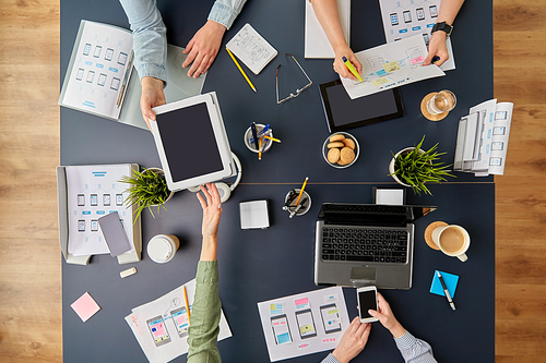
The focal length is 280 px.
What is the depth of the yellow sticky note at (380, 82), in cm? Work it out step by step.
Endpoints: (372, 84), (387, 79)
True span: about 6.3 cm
Span in pixels = sqrt((387 - 372)^2 + (84 - 79)^2) = 16 px
Distance from the camera = focal length * true span / span in pixels = 280 * 6.3 / 16 = 110.2 cm
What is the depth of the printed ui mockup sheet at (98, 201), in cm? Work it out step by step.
Endpoints: (99, 165), (99, 254)
True span: about 38.5 cm
Span in pixels = 254 - 165 = 89 px
Distance from the camera = focal length * true span / span in pixels = 280 * 38.5 / 89 = 121.1 cm
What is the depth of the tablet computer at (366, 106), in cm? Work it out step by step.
Endpoints: (323, 110), (399, 91)
True span: about 32.7 cm
Span in pixels = sqrt((399 - 323)^2 + (110 - 91)^2) = 78 px
Distance from the camera = focal length * true span / span in pixels = 280 * 32.7 / 78 = 117.4 cm
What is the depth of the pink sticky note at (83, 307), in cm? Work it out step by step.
Endpoints: (78, 298), (92, 316)
True span: about 10.1 cm
Span in pixels = sqrt((92 - 78)^2 + (316 - 298)^2) = 23 px
Distance from the camera = focal length * true span / span in pixels = 280 * 10.1 / 23 = 123.0 cm
